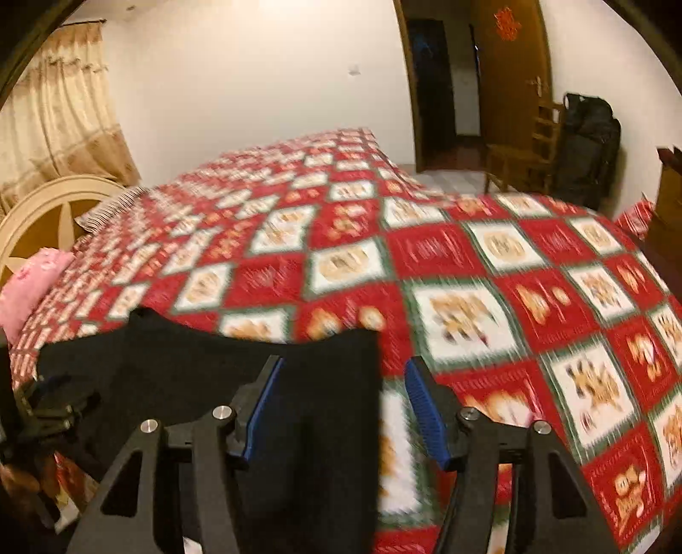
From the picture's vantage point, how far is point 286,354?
0.598 ft

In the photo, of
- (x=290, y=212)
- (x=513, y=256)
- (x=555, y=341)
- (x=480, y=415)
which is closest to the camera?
(x=480, y=415)

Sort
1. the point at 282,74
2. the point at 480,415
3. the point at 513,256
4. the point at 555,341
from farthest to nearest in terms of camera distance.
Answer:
the point at 282,74
the point at 513,256
the point at 555,341
the point at 480,415

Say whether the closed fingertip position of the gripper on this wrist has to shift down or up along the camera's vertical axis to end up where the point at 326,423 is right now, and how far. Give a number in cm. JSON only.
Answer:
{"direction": "down", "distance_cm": 4.2}

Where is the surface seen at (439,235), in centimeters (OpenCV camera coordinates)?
(10.0, -6.0, 25.8)

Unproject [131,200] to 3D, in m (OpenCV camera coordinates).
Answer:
(-1.238, -0.535, 1.074)

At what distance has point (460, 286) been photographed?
20.1 centimetres

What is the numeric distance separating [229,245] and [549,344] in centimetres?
39.3

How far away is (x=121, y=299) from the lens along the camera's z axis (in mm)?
318

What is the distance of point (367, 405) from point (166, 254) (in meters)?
0.436

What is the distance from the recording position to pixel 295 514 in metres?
0.101

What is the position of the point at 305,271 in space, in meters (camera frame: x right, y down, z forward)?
(-0.040, -0.022, 0.266)

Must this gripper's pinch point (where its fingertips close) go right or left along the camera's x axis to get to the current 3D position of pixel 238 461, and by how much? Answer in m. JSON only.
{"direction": "left", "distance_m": 0.031}

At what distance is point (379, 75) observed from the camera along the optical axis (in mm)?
1483

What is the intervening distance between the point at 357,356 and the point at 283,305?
3.79 inches

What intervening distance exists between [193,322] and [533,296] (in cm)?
32.7

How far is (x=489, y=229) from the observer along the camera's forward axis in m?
0.254

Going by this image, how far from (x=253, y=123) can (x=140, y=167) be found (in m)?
1.045

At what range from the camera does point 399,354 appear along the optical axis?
165 millimetres

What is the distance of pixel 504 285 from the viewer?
0.638 ft

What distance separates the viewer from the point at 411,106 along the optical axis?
1.603 meters

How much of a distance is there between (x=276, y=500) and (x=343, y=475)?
0.136 feet

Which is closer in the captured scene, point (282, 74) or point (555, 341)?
point (555, 341)

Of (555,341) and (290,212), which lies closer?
(555,341)

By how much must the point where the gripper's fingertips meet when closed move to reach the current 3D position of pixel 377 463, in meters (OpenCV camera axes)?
(0.017, 0.055, -0.012)

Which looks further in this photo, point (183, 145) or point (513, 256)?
point (183, 145)

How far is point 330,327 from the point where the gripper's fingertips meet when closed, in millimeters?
72
